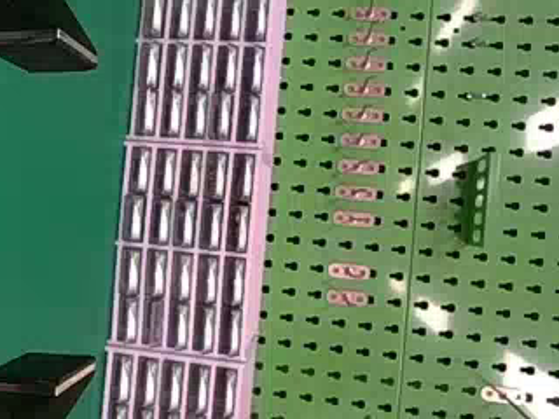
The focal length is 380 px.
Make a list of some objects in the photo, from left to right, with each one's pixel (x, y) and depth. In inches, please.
1. pink storage rack: [196, 177]; 23.1 in
2. green bracket: [474, 182]; 26.4 in

